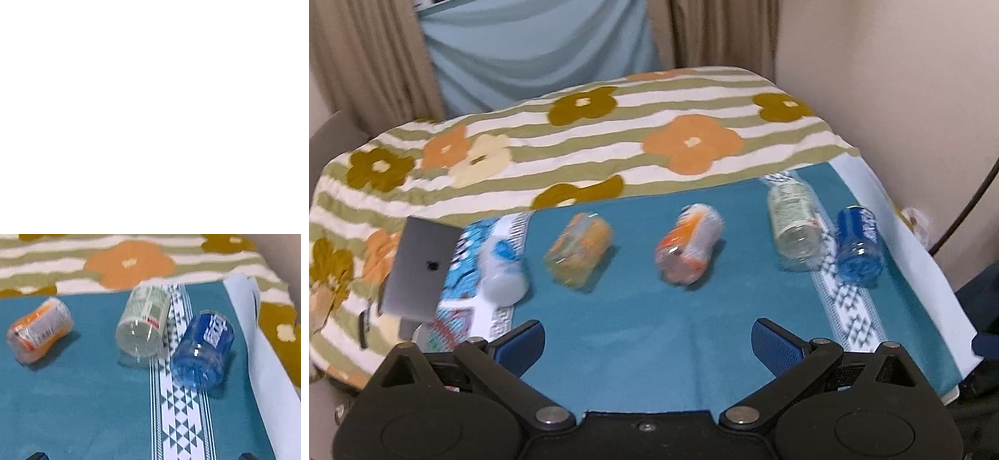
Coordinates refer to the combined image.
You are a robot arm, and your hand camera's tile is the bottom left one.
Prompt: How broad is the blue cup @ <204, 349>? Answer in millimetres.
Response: 66 mm

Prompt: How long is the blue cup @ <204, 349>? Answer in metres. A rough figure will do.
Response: 0.10 m

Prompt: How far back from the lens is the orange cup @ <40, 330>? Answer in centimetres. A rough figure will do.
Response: 36 cm

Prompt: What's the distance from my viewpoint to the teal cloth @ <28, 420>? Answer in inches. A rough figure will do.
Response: 13 in

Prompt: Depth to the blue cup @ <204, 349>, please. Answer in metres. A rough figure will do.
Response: 0.32 m

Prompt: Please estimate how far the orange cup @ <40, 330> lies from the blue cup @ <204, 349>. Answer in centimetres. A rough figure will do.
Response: 21 cm

